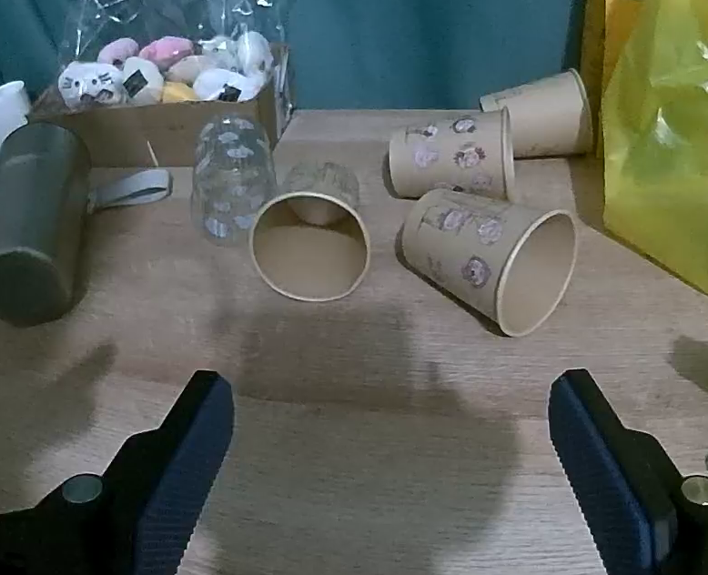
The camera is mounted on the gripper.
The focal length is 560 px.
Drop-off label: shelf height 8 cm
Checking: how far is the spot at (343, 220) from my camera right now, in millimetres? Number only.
349
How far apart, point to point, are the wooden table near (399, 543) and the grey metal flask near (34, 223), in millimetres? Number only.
294
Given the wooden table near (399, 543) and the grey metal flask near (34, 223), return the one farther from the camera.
grey metal flask
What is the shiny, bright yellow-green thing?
It looks like a plastic bag.
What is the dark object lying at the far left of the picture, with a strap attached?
A dark bottle or flask
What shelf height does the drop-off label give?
8 cm
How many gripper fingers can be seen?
There are two gripper fingers.
